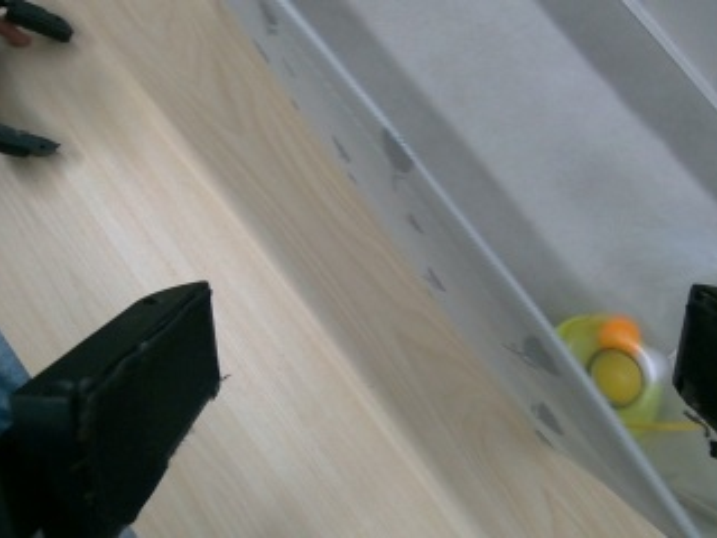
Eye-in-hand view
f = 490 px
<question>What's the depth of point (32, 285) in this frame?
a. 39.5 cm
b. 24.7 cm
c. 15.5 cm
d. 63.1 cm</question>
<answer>a</answer>
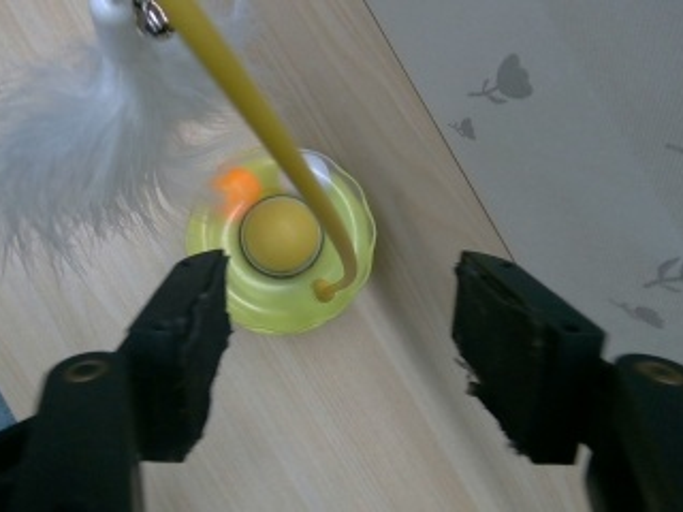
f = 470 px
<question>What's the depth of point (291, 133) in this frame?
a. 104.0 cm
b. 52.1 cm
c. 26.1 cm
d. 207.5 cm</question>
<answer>c</answer>
